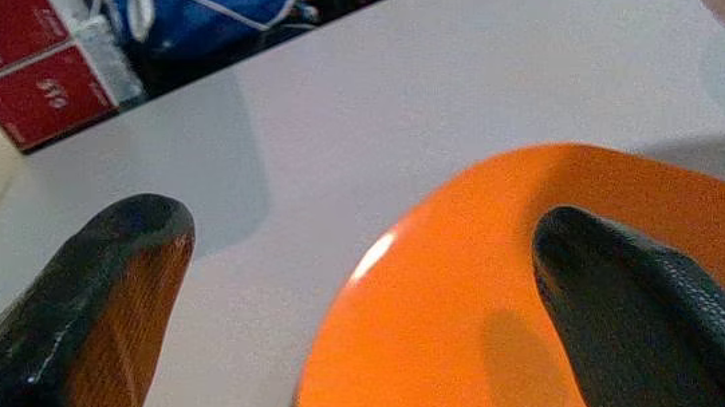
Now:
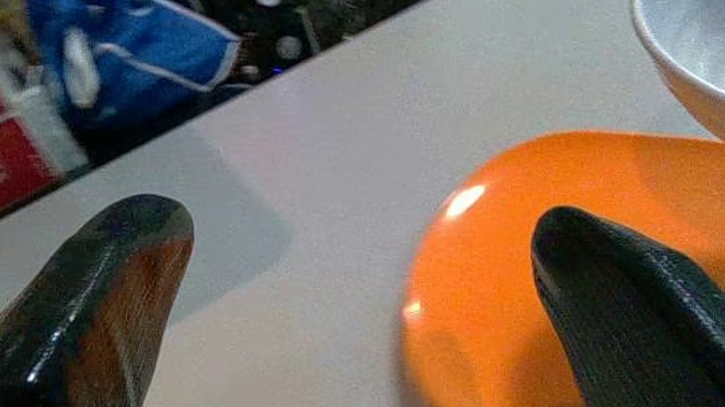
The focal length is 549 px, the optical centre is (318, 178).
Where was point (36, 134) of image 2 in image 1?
[96, 63]
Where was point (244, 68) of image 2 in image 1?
[306, 9]
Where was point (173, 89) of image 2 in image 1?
[231, 26]
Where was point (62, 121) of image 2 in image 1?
[121, 51]
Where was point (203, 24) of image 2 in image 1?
out of view
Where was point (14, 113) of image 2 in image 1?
[76, 41]
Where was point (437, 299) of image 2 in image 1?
[342, 325]
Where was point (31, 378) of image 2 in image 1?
on the gripper
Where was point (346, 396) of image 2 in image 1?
[232, 405]
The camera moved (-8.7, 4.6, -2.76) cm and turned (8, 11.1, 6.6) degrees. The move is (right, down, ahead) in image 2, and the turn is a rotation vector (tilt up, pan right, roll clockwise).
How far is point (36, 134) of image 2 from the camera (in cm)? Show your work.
Same point in image 1: (96, 63)
Lens distortion: small
Without the rotation = (96, 63) rotated by (-8, -11.1, -6.6) degrees = (-44, 168)
Disparity in x = -44 - 36 = -80 px
Pixels from centre = -44 - 318 = -362 px
Depth = (focal length * move right - pixels from centre * move ahead) / disparity = (549 * (-8.7) - (-362) * (-2.76)) / (-80) = (-4776.3 - 999.12) / (-80) = -5775.42 / (-80) = 72.2 cm
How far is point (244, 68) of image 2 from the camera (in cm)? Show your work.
Same point in image 1: (306, 9)
Lens distortion: small
Without the rotation = (306, 9) rotated by (-8, -11.1, -6.6) degrees = (185, 95)
Disparity in x = 185 - 244 = -59 px
Pixels from centre = 185 - 318 = -133 px
Depth = (focal length * move right - pixels from centre * move ahead) / disparity = (549 * (-8.7) - (-133) * (-2.76)) / (-59) = (-4776.3 - 367.08) / (-59) = -5143.38 / (-59) = 87.2 cm
